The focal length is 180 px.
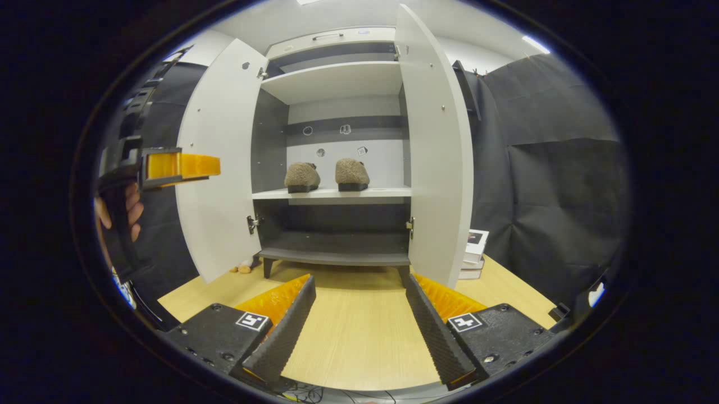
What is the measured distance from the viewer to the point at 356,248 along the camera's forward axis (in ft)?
1.696

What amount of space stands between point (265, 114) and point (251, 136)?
14.0 cm

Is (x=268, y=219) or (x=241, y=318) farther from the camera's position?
(x=268, y=219)

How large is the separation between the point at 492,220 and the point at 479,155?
17.74 inches

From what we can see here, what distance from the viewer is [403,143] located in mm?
626

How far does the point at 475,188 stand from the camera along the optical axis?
87.6 centimetres

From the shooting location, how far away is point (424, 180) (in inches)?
12.45

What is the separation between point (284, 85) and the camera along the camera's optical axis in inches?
18.04

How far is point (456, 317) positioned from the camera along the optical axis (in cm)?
6.9

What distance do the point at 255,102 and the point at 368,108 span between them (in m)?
0.433

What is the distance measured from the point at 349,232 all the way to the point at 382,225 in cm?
13.4

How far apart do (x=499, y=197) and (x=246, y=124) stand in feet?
4.130

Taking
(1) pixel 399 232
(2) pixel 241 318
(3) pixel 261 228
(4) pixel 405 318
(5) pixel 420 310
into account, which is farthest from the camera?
(1) pixel 399 232

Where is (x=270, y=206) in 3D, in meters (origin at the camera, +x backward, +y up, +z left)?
(-0.568, -0.002, 0.312)

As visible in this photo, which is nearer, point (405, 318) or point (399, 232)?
point (405, 318)

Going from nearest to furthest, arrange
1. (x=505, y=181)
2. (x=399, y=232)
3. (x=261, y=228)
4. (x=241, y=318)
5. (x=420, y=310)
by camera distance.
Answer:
(x=241, y=318) < (x=420, y=310) < (x=261, y=228) < (x=399, y=232) < (x=505, y=181)

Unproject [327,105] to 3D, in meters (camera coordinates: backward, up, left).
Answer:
(-0.643, 0.484, 0.139)

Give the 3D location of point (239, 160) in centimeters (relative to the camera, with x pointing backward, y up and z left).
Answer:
(-39.8, 14.3, 33.5)

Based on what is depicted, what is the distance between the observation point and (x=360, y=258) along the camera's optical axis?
0.456m

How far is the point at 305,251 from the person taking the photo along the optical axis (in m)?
0.493

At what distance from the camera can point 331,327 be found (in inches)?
12.24

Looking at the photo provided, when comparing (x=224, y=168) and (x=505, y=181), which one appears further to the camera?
(x=505, y=181)

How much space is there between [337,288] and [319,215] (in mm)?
340
